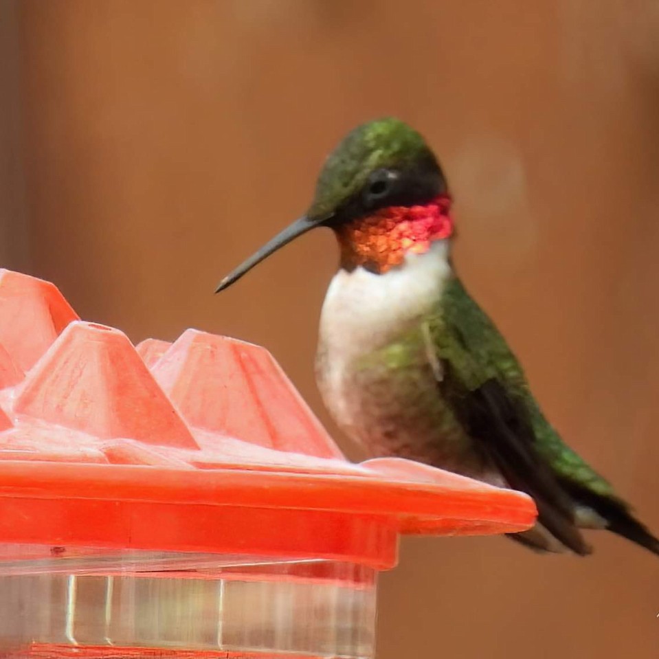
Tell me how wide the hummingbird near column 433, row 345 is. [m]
0.025 m

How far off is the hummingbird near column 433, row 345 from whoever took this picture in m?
0.225 m

